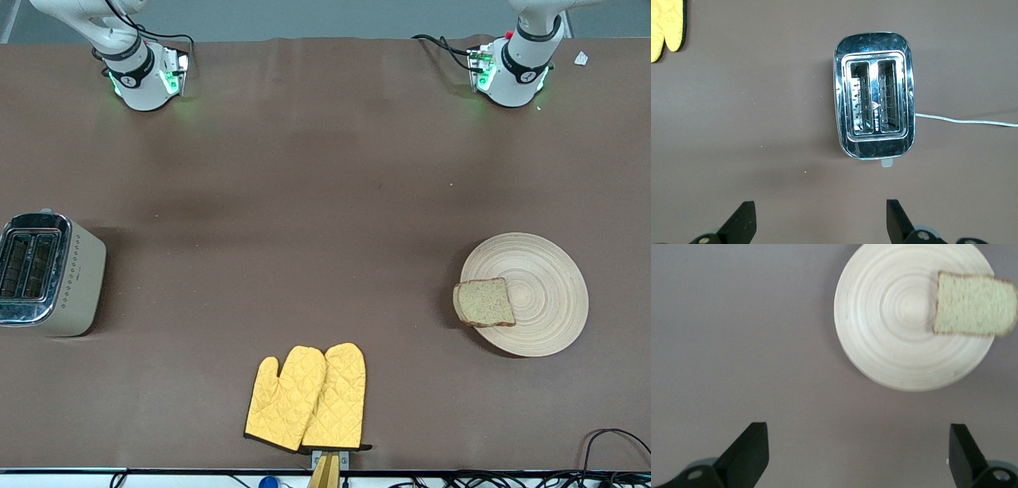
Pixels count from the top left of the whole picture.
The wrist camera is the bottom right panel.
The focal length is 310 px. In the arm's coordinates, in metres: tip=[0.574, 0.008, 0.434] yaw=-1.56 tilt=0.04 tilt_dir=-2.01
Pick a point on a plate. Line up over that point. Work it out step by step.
Plate: at (910, 319)
Spot straight below the gripper: (865, 335)
Error right in the image ≈ 0.087 m
Error up in the image ≈ 0.028 m
Image right, in the arm's axes = (cos(yaw), sin(yaw)) = (cos(-1.56), sin(-1.56)) = (0.011, -1.000)
Image up, in the arm's axes = (-sin(yaw), cos(yaw)) = (1.000, 0.011)
Move = error right × image right + error up × image up = 0.087 × (0.011, -1.000) + 0.028 × (1.000, 0.011) = (0.029, -0.087) m
Goal = tip + move = (0.574, 0.008) + (0.029, -0.087) = (0.603, -0.079) m
Length of the move = √(0.029² + (-0.087)²) = 0.092 m
Lined up before moving (within 0.02 m)? 0.092 ≥ 0.02, so no
